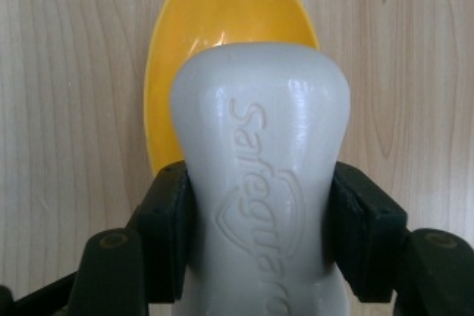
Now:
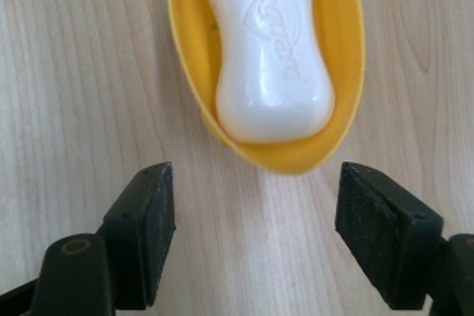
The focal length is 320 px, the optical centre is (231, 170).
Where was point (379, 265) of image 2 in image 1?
on the gripper
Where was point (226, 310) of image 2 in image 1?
out of view
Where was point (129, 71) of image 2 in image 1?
[106, 127]
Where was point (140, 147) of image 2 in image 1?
[108, 204]
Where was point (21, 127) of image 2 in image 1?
out of view
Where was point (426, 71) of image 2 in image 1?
[386, 157]
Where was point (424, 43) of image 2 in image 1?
[388, 131]
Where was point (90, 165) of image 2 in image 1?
[55, 217]
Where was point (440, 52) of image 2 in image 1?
[401, 141]
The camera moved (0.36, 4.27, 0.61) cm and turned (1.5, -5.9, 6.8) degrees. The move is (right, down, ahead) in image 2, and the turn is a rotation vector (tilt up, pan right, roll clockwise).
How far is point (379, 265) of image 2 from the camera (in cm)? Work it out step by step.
In image 1: it moves with the camera, so can't triangulate
Estimated depth ≈ 7.9 cm
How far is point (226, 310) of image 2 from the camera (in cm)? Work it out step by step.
In image 1: out of view, so can't triangulate
Estimated depth ≈ 17.8 cm
